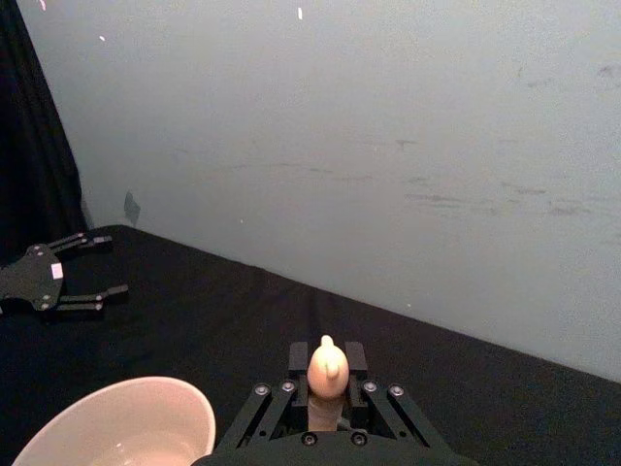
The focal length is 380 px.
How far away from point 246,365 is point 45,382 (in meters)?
0.223

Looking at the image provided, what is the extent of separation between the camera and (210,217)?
26.34 inches

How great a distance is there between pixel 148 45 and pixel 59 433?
552mm

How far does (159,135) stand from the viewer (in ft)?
2.187

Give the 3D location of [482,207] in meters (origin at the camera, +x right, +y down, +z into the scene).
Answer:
(0.181, -0.027, 0.395)

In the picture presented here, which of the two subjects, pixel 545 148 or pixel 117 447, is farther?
pixel 545 148

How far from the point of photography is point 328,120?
1.524ft

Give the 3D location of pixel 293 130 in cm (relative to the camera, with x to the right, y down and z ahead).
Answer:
(-1.9, -13.4, 49.9)

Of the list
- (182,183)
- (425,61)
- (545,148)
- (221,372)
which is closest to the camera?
(545,148)

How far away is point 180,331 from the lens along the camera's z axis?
19.26 inches

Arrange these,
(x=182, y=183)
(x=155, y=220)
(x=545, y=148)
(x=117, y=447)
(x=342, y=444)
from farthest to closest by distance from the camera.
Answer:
1. (x=155, y=220)
2. (x=182, y=183)
3. (x=545, y=148)
4. (x=117, y=447)
5. (x=342, y=444)

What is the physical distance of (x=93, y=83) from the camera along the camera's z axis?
730 millimetres

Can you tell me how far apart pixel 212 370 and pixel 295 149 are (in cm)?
29.1

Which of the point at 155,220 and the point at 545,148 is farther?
the point at 155,220

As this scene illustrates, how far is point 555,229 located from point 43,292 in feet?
1.578

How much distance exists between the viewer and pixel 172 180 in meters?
0.694

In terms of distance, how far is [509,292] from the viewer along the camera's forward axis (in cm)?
41.1

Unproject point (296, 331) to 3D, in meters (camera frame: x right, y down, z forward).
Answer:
(-0.015, 0.121, 0.471)

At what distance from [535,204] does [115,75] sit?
692 mm

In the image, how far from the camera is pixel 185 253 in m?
0.695

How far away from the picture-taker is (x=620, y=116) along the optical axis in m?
0.306

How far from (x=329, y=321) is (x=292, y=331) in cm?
4.9
